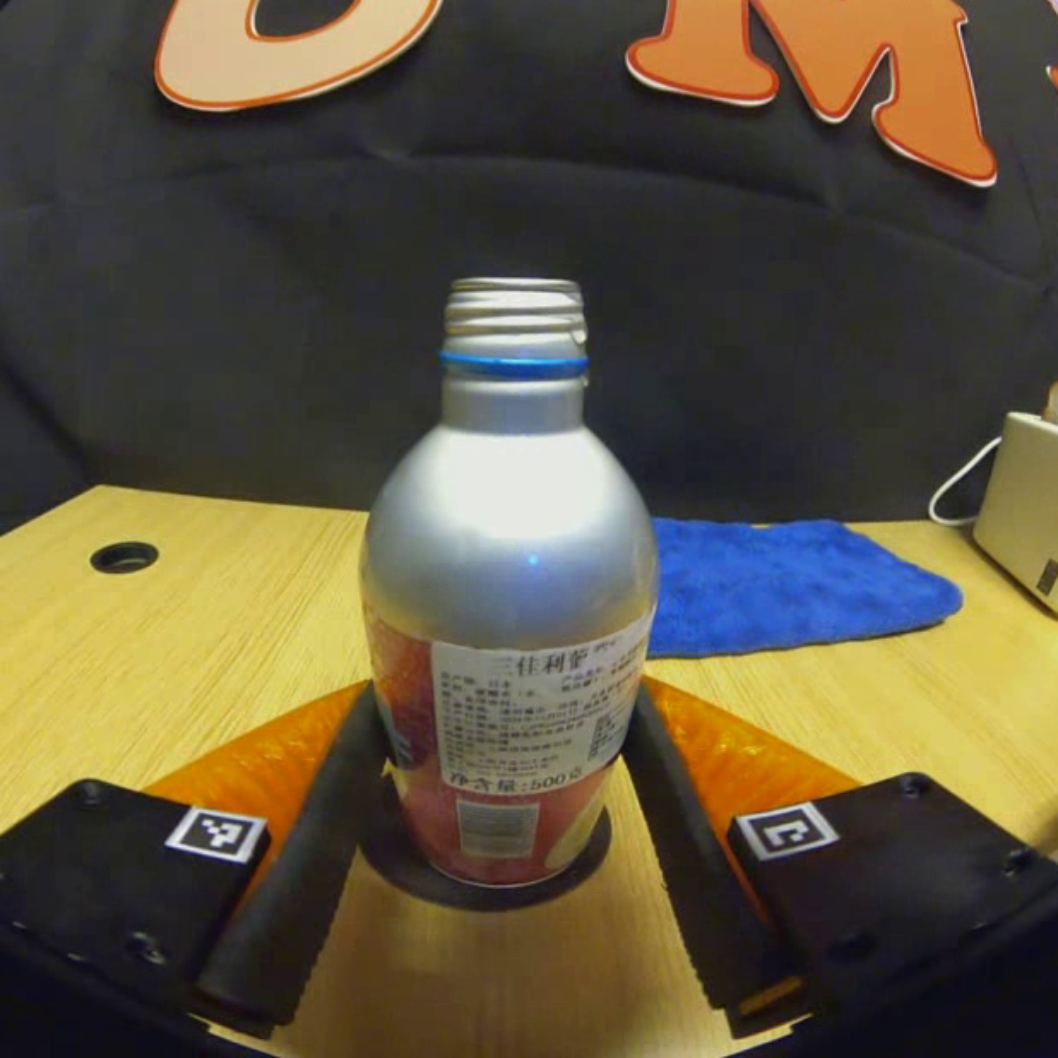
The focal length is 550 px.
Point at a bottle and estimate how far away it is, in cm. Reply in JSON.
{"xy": [512, 564], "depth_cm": 8.4}
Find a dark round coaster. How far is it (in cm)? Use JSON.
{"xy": [391, 855], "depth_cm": 12.8}
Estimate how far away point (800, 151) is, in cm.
29.9
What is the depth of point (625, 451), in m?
0.410
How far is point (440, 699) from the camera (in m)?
0.092
